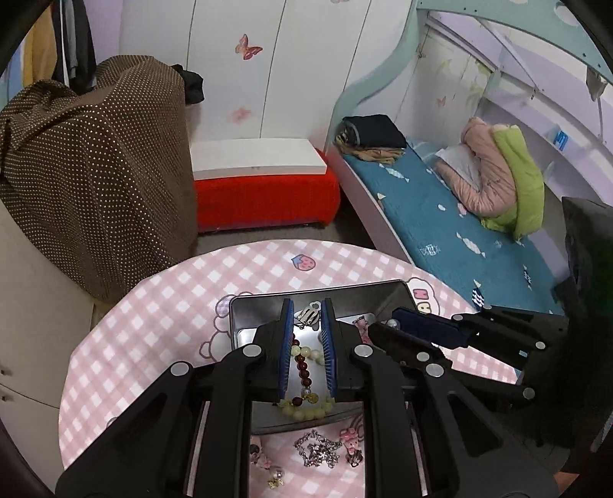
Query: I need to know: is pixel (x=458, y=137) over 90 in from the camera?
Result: No
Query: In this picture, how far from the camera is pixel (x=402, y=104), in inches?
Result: Somewhere near 45.2 in.
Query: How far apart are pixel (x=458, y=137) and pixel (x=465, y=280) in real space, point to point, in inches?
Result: Close to 53.3 in.
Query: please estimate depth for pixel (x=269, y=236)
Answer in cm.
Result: Roughly 119.3 cm.
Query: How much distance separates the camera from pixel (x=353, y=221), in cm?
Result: The depth is 138.8 cm.
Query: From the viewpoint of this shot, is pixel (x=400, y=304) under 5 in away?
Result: No
